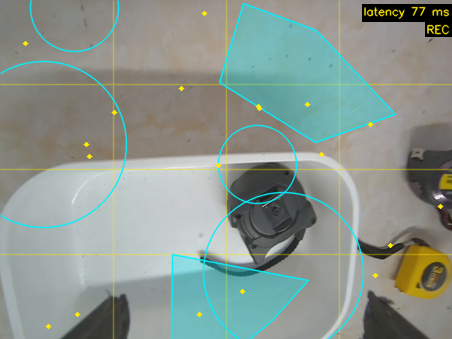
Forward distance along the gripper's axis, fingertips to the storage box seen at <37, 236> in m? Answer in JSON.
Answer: {"answer_m": 0.065}
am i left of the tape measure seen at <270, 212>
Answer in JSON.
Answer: {"answer": true}
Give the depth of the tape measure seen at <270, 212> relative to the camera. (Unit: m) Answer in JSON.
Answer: {"answer_m": 0.206}
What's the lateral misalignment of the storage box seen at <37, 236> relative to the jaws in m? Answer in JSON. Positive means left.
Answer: {"left_m": 0.133}
